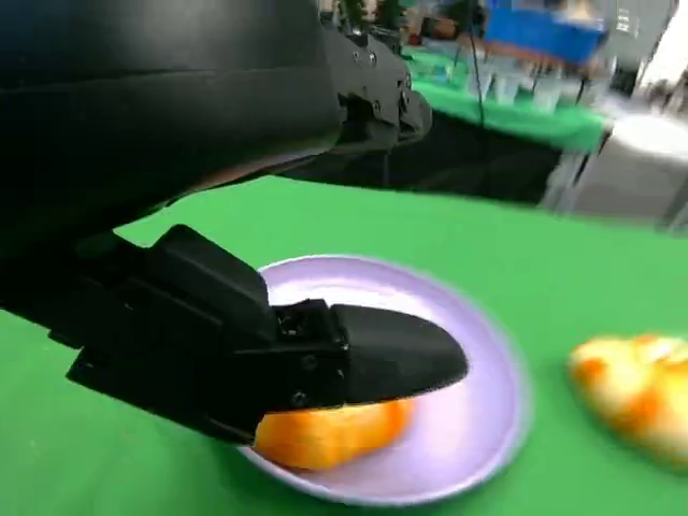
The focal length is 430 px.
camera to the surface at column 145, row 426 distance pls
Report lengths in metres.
0.213m
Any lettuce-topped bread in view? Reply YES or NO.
NO
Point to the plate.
column 461, row 420
